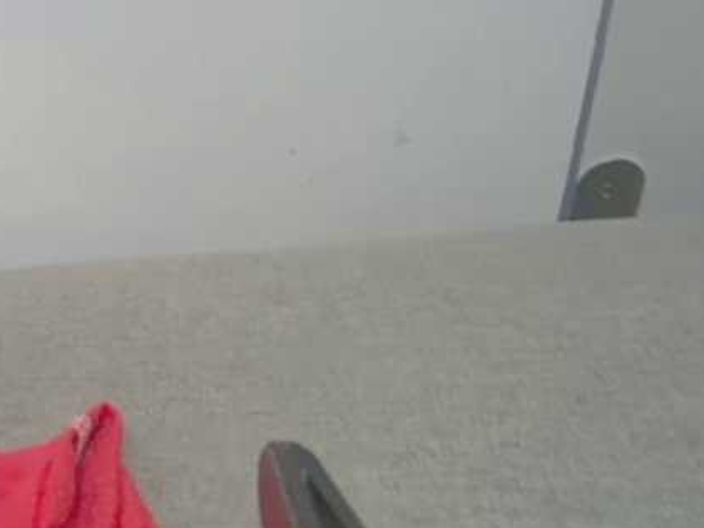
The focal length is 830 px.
Is it point column 614, row 166 or point column 193, row 4 that's closer to the camera?
Point column 193, row 4.
quick q: point column 415, row 284 farther from cam than point column 525, row 478?
Yes.
How far does point column 109, row 279 lie from the point of view of this shot in meters?
0.332 metres.
Give me the depth of point column 544, row 102. Measure in meters.
0.558 metres.
Distance from point column 142, row 455 to point column 193, row 4 in meters?
0.315 metres.
Compute the norm of the vector from point column 109, row 279 to point column 544, row 102. Measure in meters.
0.321 metres.
What's the camera's distance to point column 142, row 455 in meters?
0.242 metres.
